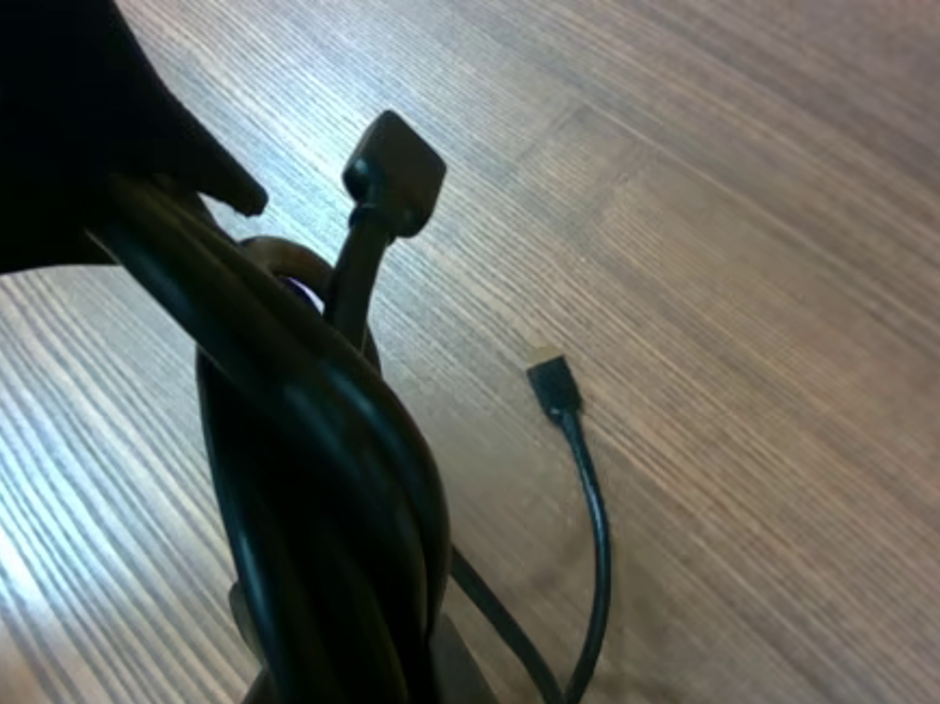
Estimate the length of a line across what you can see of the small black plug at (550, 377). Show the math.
Physical size ≈ 2.8 cm
Opposite edges: (539, 350), (566, 413)
Size in the image = √((566 − 539)² + (413 − 350)²) = 69 px
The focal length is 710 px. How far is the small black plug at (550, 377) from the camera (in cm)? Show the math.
Distance = focal length × physical size / size in the image = 710 × 2.8 / 69 = 28.8 cm
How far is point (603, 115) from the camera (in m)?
0.295
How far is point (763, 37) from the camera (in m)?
0.287
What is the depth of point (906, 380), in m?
0.252
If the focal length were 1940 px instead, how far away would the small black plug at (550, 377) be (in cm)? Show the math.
Distance = focal length × physical size / size in the image = 1940 × 2.8 / 69 = 78.7 cm
